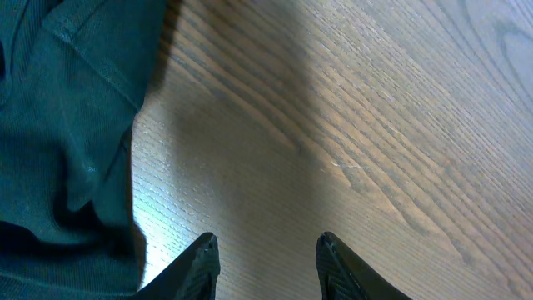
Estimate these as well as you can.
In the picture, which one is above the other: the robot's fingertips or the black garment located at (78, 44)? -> the black garment located at (78, 44)
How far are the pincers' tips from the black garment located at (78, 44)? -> 0.124 m
